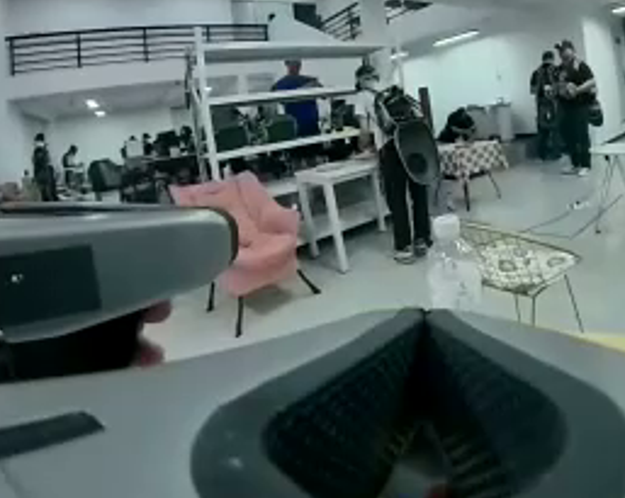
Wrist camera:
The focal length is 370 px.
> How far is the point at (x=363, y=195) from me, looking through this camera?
3.871 m
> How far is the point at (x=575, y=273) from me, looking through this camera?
1.980 m
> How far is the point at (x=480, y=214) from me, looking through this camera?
3.385 m
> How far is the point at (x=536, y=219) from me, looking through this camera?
2.886 m
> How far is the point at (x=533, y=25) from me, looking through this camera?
3.888 m
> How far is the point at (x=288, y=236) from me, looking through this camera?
2.550 m
